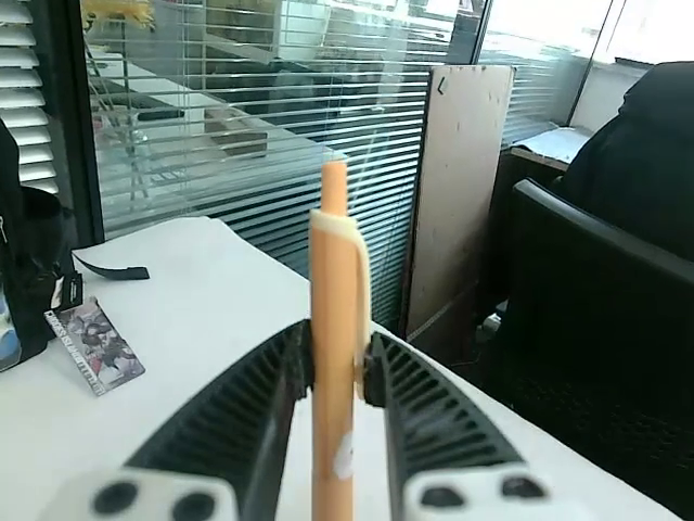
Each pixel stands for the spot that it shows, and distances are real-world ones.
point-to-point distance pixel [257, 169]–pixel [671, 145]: 63.6 cm
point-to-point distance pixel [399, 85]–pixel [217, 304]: 69.0 cm
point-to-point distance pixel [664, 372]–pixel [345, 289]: 64.8 cm
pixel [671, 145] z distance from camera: 63.4 cm
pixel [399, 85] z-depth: 106.5 cm
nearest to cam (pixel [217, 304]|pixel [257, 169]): pixel [217, 304]
